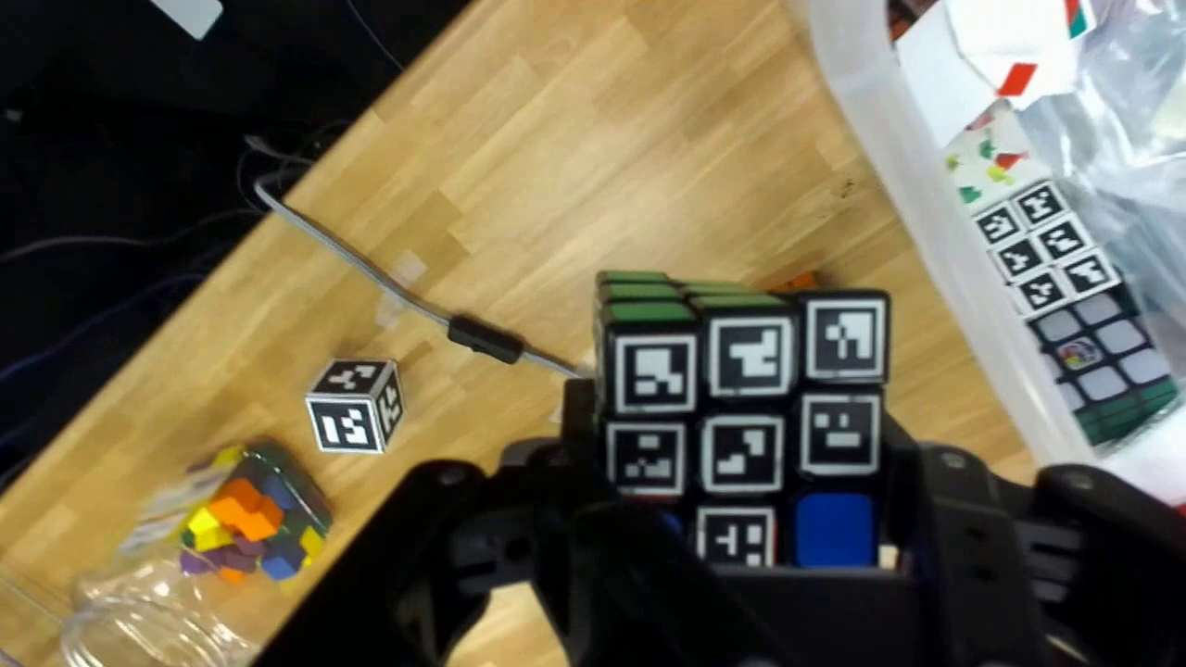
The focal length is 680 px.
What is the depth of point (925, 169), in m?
0.185
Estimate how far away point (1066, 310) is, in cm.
32.6
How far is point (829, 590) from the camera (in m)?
0.092
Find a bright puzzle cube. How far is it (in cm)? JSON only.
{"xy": [743, 371], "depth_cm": 12.6}
